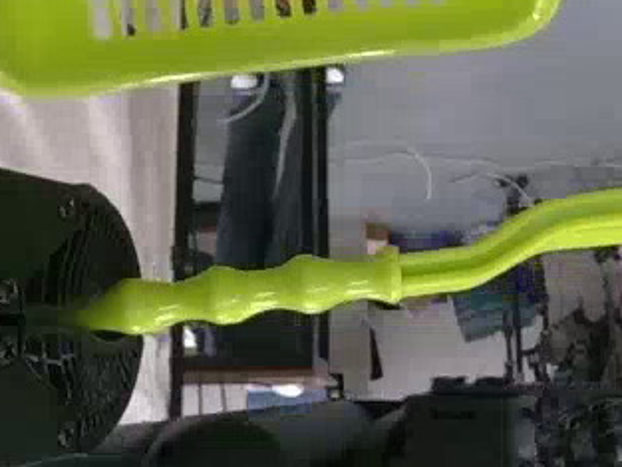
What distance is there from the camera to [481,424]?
0.910 ft

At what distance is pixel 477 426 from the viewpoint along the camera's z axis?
278 millimetres

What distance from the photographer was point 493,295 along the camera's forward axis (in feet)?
10.999

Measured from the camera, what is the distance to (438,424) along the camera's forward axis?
0.282 meters

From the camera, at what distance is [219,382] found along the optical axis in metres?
1.685

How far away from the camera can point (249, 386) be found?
178.2 centimetres
